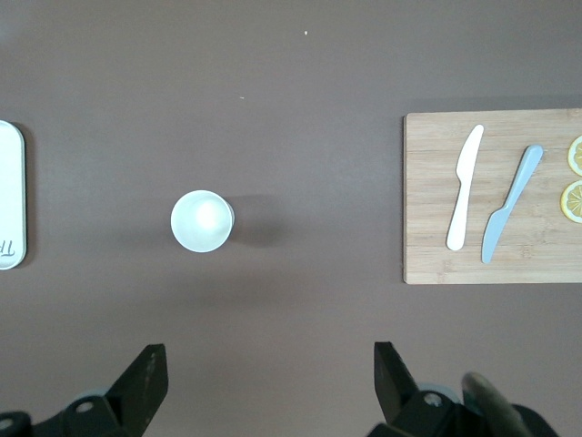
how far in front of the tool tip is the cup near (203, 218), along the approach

Close to 351mm.

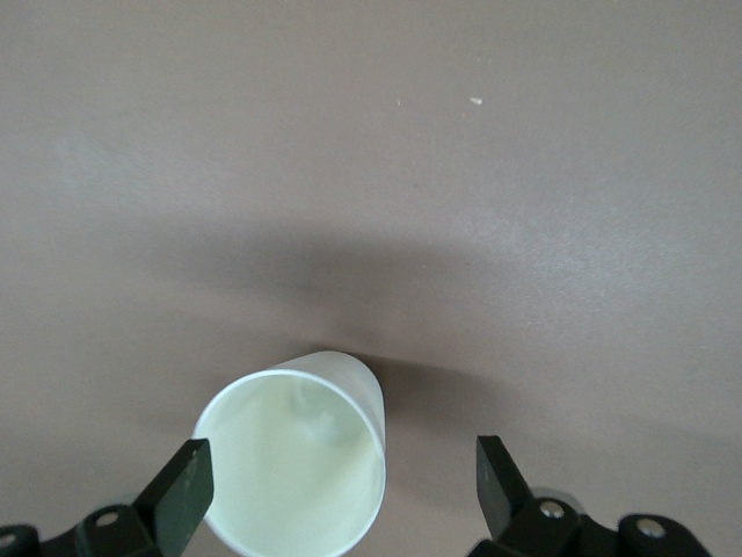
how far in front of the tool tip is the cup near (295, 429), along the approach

Close to 71mm.

